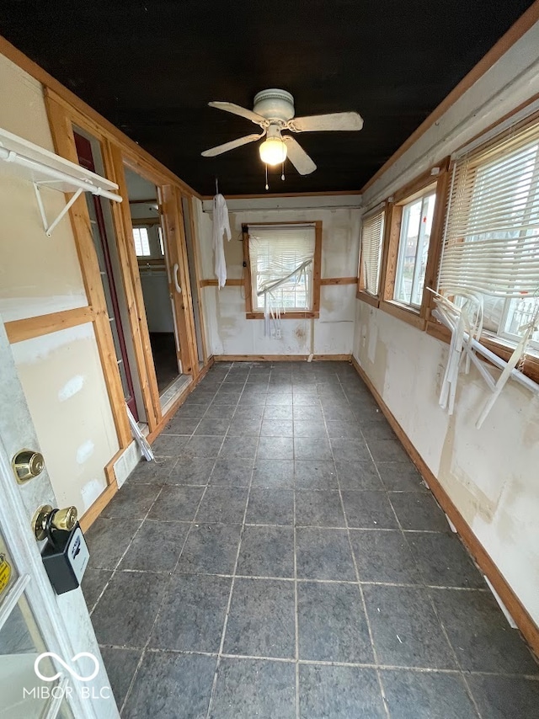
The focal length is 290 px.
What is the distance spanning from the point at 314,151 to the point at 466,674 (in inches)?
131

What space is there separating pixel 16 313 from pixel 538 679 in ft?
8.42

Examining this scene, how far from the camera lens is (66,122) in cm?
159

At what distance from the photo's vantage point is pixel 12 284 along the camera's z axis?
129 cm

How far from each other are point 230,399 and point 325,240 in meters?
2.60

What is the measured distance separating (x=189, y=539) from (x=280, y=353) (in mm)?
3207

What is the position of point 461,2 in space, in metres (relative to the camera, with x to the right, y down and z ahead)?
(0.73, -1.35, 1.09)

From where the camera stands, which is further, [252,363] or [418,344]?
[252,363]

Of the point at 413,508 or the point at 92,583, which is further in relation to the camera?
the point at 413,508

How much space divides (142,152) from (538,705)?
3.78 metres

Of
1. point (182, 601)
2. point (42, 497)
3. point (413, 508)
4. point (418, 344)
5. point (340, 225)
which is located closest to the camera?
point (42, 497)

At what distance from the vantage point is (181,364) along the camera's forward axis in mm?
3666

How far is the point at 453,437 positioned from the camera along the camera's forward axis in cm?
171

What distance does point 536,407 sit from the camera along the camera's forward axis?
1146mm

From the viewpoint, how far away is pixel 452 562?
1466 millimetres

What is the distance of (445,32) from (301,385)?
2.99m

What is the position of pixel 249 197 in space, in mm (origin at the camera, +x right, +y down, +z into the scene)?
(-274, -2242, 3990)

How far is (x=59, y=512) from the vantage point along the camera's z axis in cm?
61

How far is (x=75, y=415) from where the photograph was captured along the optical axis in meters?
1.66

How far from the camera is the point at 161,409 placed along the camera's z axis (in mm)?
2764

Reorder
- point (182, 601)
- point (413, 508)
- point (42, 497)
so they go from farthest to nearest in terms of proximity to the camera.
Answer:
point (413, 508)
point (182, 601)
point (42, 497)

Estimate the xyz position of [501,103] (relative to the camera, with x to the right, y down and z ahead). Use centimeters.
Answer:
(107, -118, 133)

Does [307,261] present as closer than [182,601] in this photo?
No
